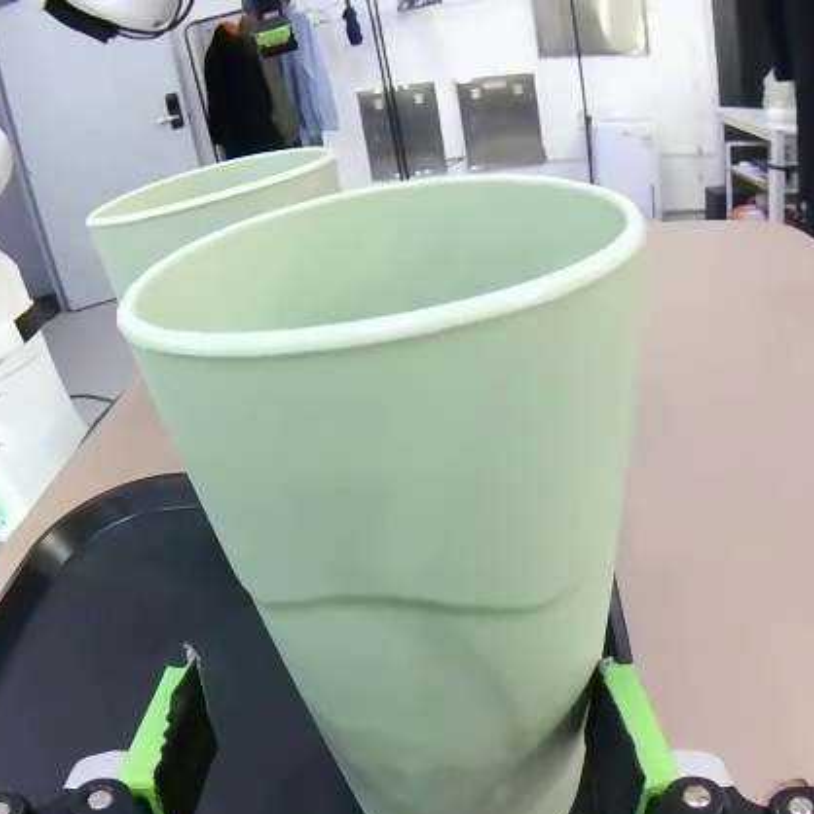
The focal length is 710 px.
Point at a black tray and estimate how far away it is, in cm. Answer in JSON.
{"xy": [129, 583], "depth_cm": 30.2}
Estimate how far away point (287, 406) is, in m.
0.074
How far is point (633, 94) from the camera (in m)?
3.261
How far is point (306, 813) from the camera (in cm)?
19.5
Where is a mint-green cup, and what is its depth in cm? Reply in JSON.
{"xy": [388, 370], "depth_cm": 7.0}
